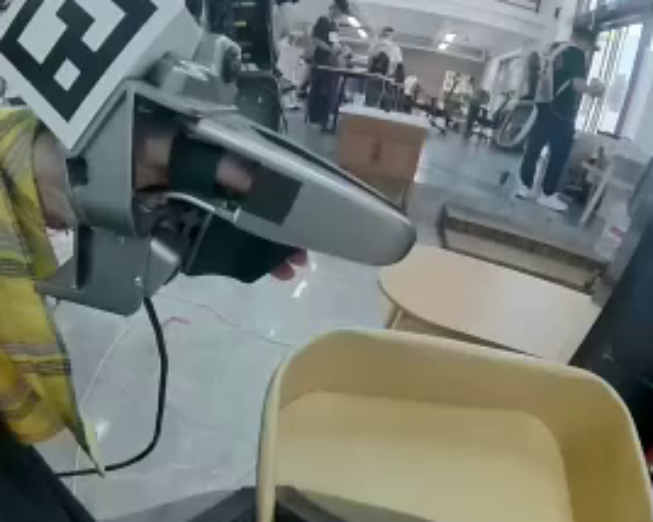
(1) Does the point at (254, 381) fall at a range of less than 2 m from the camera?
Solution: yes
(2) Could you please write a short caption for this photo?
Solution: A person wearing a grey gripper device works above an open bin in a busy indoor workspace.
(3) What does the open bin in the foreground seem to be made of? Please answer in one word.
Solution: Plastic
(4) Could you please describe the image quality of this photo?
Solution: The photo is fairly low in resolution and somewhat soft, with the background looking blurry.
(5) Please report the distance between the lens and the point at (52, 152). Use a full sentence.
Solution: From the viewpoint of this photo, the point at (52, 152) is 0.156 m away.
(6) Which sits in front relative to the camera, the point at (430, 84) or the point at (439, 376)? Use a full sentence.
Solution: Of the two, the point at (430, 84) and the point at (439, 376), the one nearest the camera is the point at (439, 376).
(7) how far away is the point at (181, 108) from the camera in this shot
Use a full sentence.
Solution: The depth of the point at (181, 108) is 0.126 m.
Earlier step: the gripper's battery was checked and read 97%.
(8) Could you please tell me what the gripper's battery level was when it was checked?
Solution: The gripper's battery level was 97% when it was checked.
